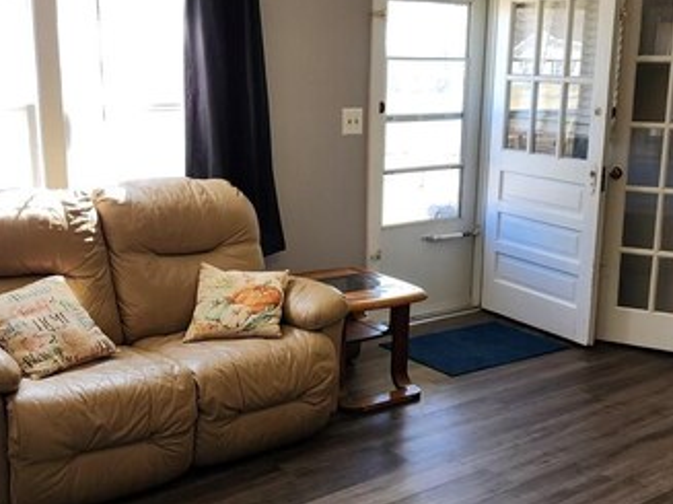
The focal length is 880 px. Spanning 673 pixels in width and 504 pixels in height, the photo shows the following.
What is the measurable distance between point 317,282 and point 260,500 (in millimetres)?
960

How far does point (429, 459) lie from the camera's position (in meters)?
3.21

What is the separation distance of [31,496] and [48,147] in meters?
1.42

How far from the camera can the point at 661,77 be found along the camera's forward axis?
14.0ft

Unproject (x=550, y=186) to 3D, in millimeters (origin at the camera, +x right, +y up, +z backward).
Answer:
(1114, 342, -4591)

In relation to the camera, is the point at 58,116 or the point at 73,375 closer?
the point at 73,375

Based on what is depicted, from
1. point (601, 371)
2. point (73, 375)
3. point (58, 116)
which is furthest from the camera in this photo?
point (601, 371)

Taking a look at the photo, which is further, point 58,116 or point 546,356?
point 546,356

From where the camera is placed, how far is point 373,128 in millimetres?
4382

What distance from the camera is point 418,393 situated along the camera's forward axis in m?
3.80

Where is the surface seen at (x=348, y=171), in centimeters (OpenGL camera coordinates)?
(6, 40, -436)

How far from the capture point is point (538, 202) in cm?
469

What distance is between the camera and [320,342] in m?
3.25

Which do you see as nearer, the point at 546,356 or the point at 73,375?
the point at 73,375

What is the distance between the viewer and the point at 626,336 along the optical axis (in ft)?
14.9

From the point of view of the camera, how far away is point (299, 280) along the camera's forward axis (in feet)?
11.6

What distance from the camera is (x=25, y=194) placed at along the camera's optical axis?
3.20 metres

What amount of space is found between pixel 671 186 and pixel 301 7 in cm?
199

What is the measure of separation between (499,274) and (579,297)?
59 cm

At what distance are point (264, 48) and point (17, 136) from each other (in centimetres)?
113

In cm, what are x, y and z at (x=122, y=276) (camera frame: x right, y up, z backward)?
(-80, -9, -330)

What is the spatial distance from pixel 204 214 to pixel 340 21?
1.27 m

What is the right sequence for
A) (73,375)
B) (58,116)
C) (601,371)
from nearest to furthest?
1. (73,375)
2. (58,116)
3. (601,371)
